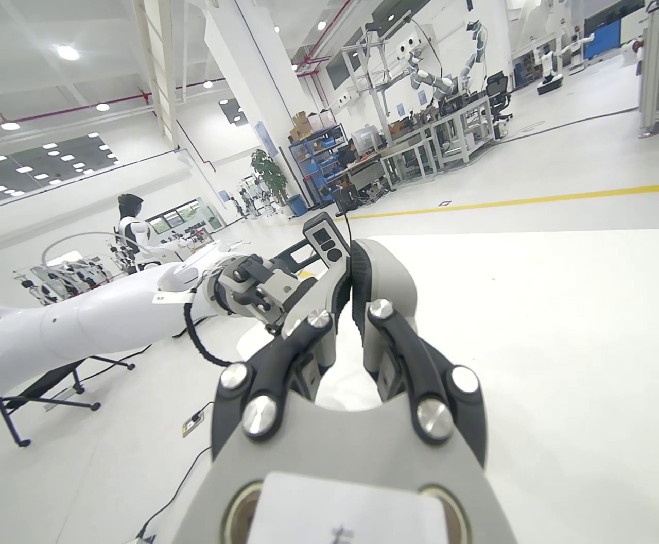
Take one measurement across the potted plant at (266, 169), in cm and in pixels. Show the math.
True span ≈ 133.7 cm
Opposite edges: (254, 152), (287, 196)
Span in pixels = √((287 − 254)² + (196 − 152)²) = 55 px
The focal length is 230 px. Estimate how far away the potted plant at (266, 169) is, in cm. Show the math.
Distance = focal length × true span / span in pixels = 230 × 133.7 / 55 = 559.1 cm
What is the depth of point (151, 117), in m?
6.562
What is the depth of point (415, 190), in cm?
366.1
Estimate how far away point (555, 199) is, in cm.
182.7
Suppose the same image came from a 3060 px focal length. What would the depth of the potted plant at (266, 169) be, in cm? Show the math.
Distance = focal length × true span / span in pixels = 3060 × 133.7 / 55 = 7438.6 cm
